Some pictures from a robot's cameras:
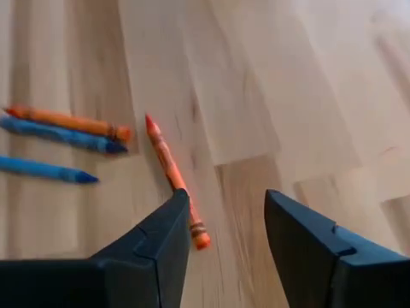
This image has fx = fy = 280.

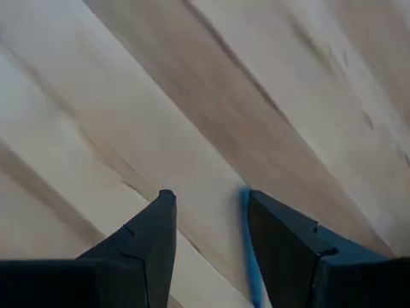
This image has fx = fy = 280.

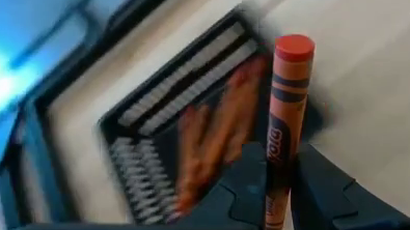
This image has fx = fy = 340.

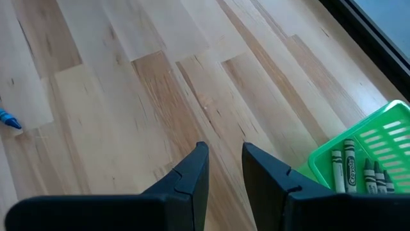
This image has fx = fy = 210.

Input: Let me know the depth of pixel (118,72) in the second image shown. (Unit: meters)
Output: 0.153
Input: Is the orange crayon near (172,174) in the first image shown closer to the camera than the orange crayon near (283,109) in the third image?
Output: No.
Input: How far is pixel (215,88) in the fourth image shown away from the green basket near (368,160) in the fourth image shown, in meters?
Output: 0.177
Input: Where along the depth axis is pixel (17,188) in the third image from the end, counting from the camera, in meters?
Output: 0.160
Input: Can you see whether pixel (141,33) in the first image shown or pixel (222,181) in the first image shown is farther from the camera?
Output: pixel (141,33) in the first image shown
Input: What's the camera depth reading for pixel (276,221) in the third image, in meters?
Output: 0.102
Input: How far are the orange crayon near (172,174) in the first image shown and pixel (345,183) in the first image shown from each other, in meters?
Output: 0.104
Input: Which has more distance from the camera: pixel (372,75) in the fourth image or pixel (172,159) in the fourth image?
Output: pixel (372,75) in the fourth image
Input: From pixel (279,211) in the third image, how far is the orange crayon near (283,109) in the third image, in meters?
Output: 0.036
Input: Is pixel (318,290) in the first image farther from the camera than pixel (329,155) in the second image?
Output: No.
